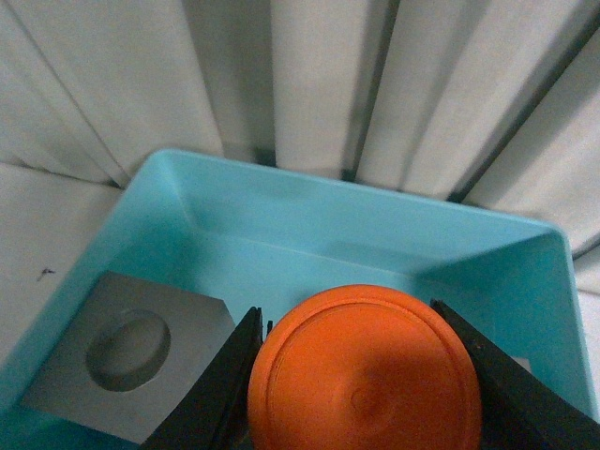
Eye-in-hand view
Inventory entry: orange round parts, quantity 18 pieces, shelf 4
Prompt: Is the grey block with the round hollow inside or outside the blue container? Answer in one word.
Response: Inside

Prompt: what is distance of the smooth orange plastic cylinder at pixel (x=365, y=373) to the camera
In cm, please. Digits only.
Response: 7.7

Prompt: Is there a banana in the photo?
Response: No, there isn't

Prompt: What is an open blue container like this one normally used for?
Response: Holding or storing things

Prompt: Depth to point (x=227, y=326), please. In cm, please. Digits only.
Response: 26.4

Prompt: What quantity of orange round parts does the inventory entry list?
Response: 18 pieces

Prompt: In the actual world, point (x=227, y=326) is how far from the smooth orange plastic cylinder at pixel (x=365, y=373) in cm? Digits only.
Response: 20.2

